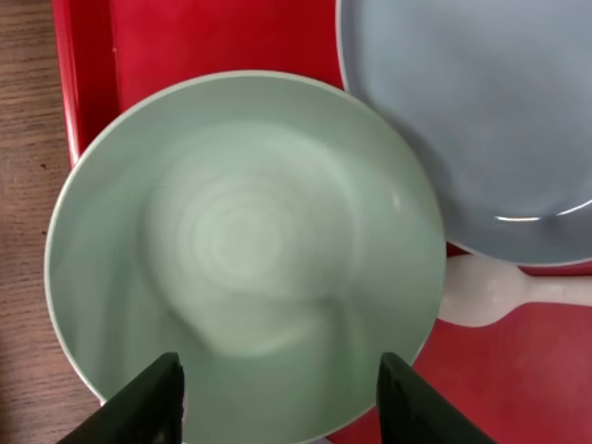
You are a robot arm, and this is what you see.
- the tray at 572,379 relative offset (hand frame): Right 14.7 cm, down 9.4 cm and forward 8.8 cm.
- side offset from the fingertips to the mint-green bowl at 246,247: Left 1.4 cm.
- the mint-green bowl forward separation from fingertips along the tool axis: 8.0 cm.
